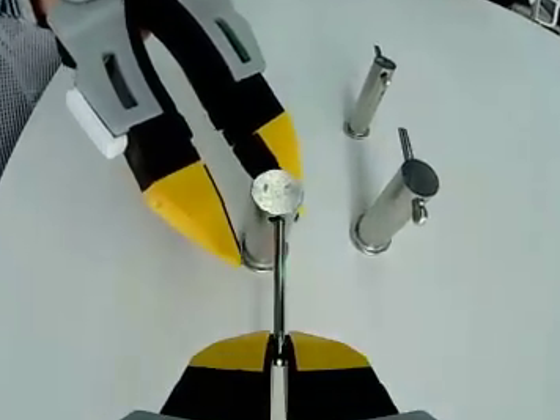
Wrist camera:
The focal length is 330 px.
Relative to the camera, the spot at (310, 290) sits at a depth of 174 millimeters.
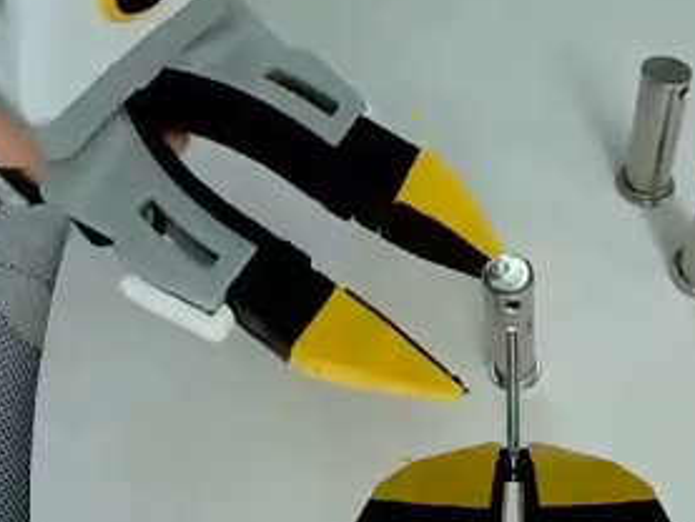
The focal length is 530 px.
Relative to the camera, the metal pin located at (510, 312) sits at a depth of 133 millimeters.
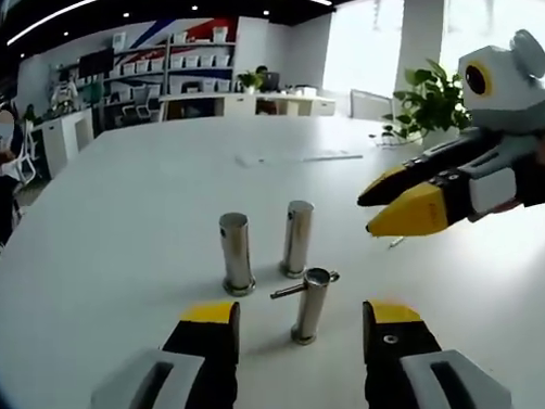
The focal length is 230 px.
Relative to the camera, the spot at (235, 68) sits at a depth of 4555 millimeters.
